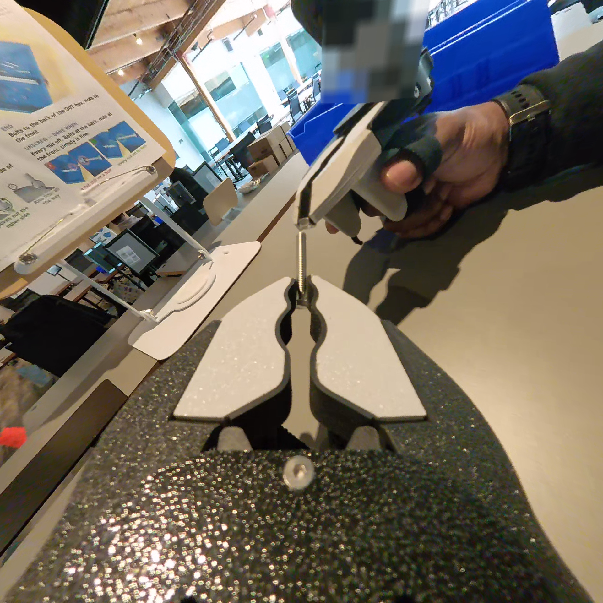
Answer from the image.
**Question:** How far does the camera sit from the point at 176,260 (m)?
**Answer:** approx. 2.087 m

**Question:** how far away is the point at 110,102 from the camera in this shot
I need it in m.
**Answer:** approx. 0.357 m

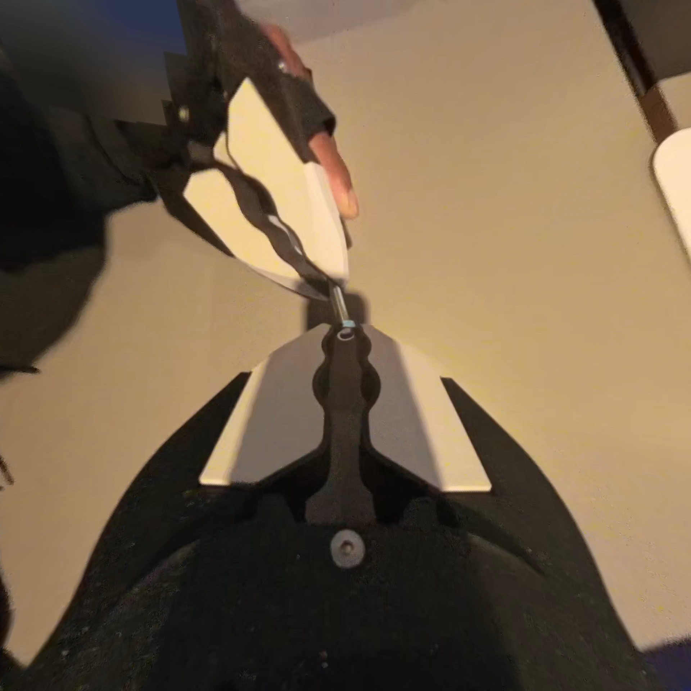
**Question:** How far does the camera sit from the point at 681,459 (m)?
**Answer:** approx. 0.196 m

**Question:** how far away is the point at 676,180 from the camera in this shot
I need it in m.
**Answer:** approx. 0.218 m

